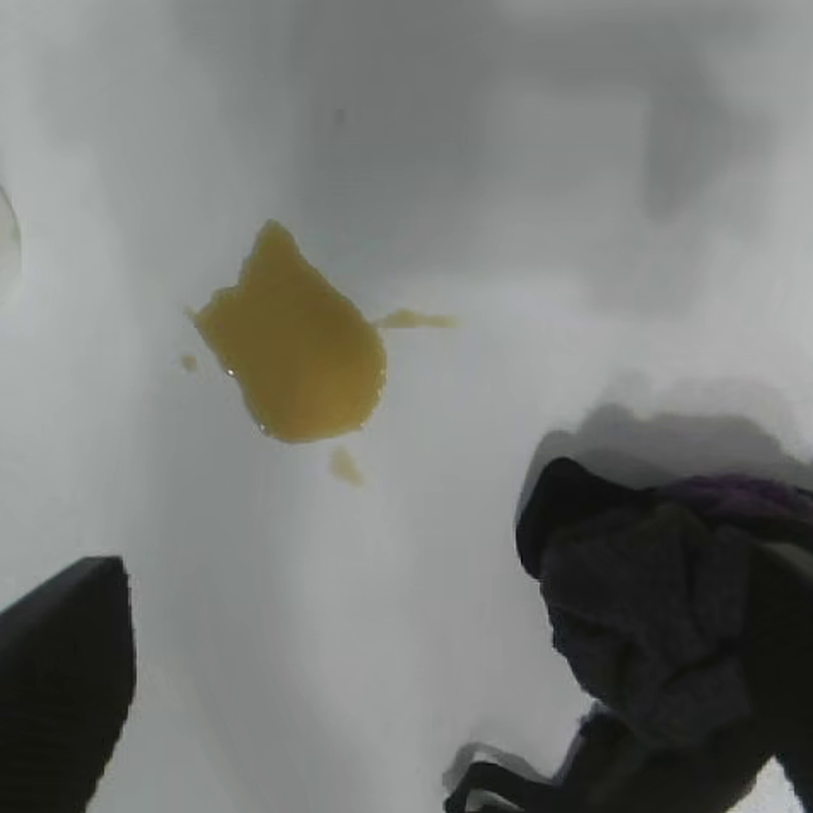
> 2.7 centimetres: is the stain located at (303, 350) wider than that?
yep
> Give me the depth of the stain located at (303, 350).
9.4 inches
